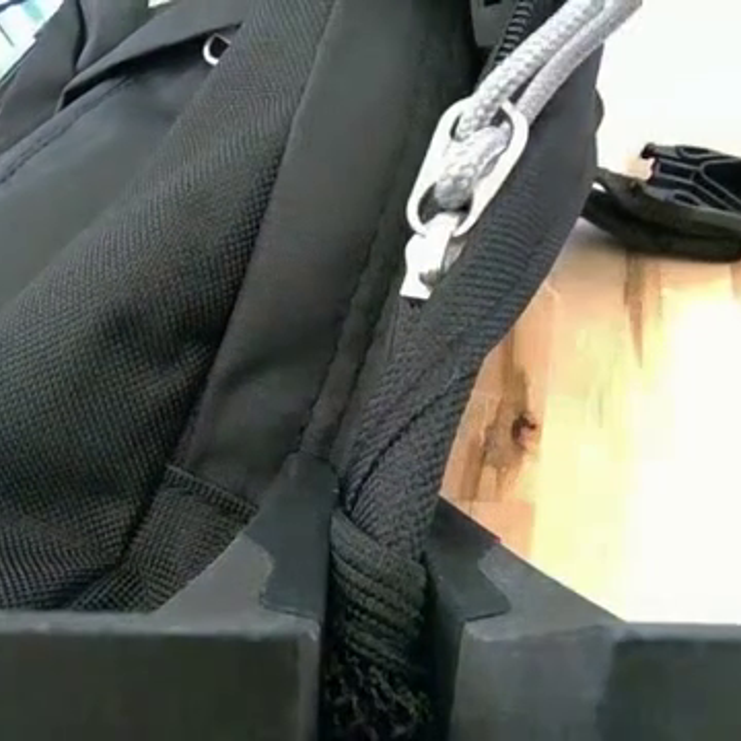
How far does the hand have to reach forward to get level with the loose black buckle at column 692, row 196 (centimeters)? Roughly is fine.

9

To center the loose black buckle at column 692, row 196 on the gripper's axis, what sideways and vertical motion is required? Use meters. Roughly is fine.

0.10 right, 0.04 up

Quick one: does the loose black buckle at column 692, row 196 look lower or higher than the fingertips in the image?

higher

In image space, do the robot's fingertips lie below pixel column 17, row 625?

no

